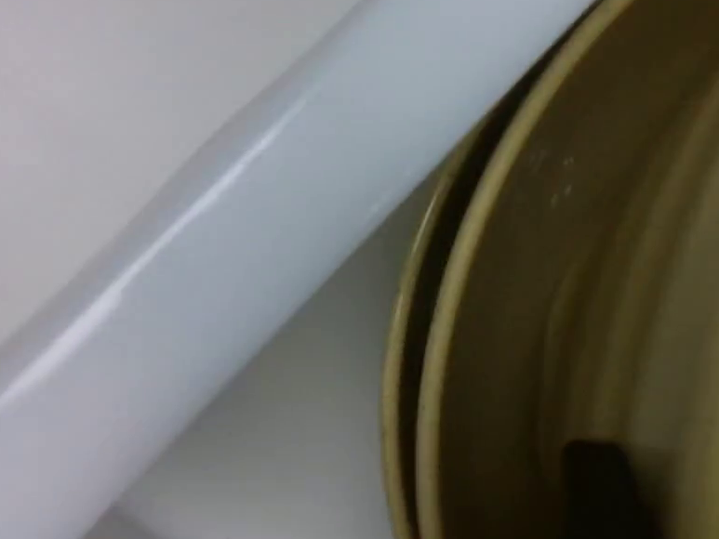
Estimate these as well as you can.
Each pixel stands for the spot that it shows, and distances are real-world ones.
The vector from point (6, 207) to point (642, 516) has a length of eight inches.
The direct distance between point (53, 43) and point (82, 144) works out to one inch.
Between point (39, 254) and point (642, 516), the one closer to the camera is point (642, 516).
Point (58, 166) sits ten inches from the camera.
